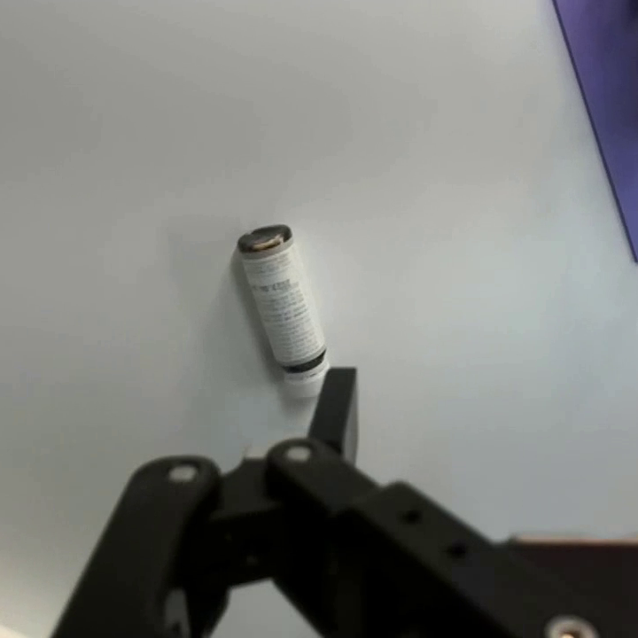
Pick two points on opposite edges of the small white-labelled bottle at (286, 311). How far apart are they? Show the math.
Real size ≈ 2.4 cm
Endpoints: (261, 320), (314, 303)
Apparent size = sqrt((314 - 261)^2 + (320 - 303)^2) = 56 px
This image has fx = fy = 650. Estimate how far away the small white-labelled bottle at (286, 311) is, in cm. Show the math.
Distance = focal length * real size / apparent size = 650 * 2.4 / 56 = 27.9 cm
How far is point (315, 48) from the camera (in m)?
0.274
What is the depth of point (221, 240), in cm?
28.4
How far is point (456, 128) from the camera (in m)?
0.310
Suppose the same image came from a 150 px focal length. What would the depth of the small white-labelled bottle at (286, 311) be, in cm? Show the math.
Distance = focal length * real size / apparent size = 150 * 2.4 / 56 = 6.4 cm
